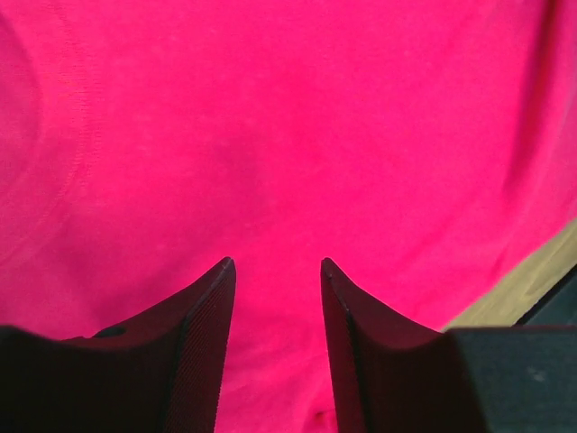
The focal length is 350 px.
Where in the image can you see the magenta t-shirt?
(288, 125)

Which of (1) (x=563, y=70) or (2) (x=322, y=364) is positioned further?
(1) (x=563, y=70)

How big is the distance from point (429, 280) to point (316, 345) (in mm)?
102

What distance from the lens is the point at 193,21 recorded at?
17.0 centimetres

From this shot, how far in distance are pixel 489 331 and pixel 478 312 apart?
0.310 metres

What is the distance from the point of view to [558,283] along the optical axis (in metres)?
0.337

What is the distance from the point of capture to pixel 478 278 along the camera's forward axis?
287 mm

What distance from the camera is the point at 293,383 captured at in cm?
23.7

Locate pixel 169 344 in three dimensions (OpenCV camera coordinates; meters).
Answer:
(-0.023, 0.023, 0.067)

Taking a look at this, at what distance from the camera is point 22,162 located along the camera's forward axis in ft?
0.511

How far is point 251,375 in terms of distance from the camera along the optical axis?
22.1 centimetres

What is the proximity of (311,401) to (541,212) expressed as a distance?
25.3 centimetres

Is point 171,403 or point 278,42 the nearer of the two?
point 171,403

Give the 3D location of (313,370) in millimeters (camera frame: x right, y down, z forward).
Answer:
(15, 102, 240)

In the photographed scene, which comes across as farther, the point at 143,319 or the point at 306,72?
the point at 306,72

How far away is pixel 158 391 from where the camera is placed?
0.061 meters

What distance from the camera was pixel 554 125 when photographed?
0.290m
